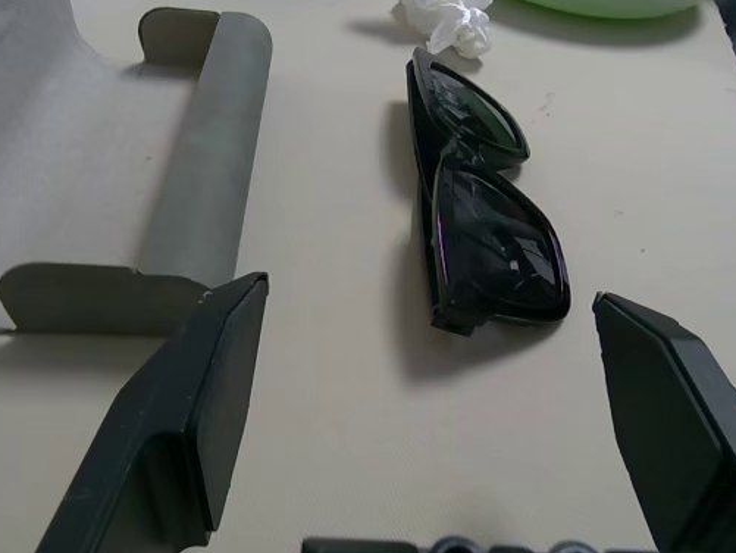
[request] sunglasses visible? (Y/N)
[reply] Y
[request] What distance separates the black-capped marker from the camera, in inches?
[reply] no black-capped marker in this image
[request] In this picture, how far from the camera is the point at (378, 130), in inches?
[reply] 9.7
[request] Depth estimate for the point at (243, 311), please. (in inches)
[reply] 4.3
